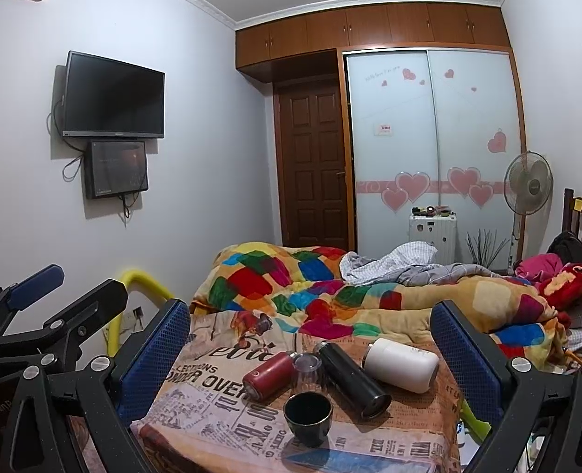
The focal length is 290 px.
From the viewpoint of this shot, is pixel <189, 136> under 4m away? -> yes
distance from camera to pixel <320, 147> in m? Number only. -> 3.00
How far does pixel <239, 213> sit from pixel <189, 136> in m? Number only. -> 0.93
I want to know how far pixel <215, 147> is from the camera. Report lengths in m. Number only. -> 2.28
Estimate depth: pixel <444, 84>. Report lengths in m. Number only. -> 1.85
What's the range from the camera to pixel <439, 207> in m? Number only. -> 1.96
